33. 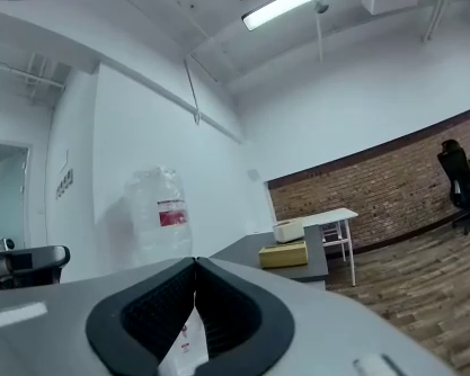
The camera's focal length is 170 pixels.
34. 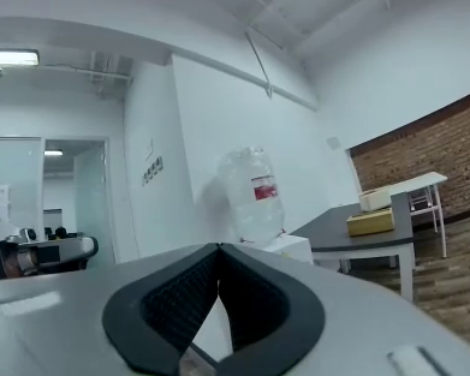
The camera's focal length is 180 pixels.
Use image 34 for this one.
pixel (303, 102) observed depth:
7.0 feet
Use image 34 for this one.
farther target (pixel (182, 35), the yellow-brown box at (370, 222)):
Pixel (182, 35)
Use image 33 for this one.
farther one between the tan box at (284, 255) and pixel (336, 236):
Pixel (336, 236)
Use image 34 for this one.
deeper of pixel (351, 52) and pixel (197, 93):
Pixel (351, 52)
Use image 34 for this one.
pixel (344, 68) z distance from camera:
6.9 feet
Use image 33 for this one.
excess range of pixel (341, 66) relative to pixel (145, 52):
3.7 feet
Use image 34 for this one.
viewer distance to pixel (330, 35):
6.5 feet
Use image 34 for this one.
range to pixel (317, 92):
8.2 feet
